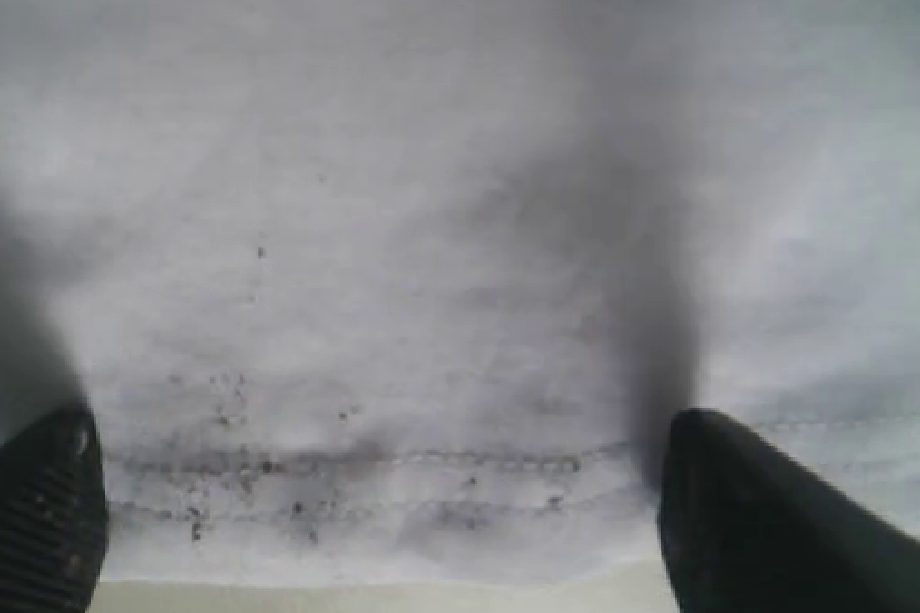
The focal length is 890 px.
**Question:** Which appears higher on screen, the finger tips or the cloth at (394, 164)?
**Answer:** In the image, the cloth at (394, 164) appears higher than the finger tips.

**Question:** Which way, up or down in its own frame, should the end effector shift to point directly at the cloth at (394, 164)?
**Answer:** The gripper should go up.

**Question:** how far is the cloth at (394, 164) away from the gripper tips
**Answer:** The cloth at (394, 164) is 0.043 m away.

